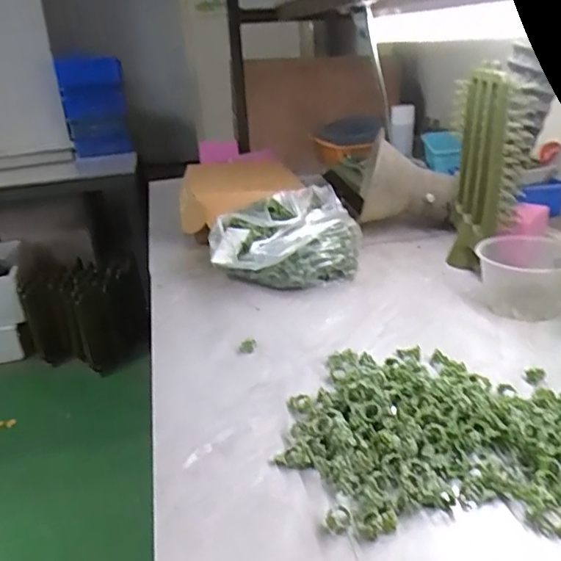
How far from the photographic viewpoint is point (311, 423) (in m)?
0.566

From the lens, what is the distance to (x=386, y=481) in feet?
1.616

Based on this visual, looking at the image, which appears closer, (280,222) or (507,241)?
(507,241)

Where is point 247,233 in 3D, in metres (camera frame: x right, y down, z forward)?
(-0.060, -0.085, 0.951)

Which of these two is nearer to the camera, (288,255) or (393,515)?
(393,515)

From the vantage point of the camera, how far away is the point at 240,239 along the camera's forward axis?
3.158 feet

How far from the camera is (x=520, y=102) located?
786 mm

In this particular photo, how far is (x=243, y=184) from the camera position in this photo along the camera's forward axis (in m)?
1.420

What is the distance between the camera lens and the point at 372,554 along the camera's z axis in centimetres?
43.5

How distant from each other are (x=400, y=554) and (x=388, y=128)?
985 mm

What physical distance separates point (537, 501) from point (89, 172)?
6.233 ft

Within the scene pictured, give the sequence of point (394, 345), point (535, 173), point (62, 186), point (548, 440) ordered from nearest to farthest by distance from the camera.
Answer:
point (548, 440) < point (394, 345) < point (535, 173) < point (62, 186)

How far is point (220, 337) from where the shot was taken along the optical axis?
0.787 metres

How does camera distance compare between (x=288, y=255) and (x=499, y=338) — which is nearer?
(x=499, y=338)

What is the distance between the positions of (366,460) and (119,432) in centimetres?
147.6

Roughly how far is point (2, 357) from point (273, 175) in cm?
146.2

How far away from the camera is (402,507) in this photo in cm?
46.9

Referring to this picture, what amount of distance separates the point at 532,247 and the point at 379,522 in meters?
0.534

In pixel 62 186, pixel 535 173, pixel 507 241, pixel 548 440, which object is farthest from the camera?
pixel 62 186

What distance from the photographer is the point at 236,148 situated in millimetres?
1604

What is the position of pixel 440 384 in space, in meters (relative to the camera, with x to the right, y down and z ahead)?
(0.174, 0.113, 0.580)

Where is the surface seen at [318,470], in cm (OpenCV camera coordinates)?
(3.7, 18.5, 51.6)

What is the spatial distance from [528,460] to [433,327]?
290mm
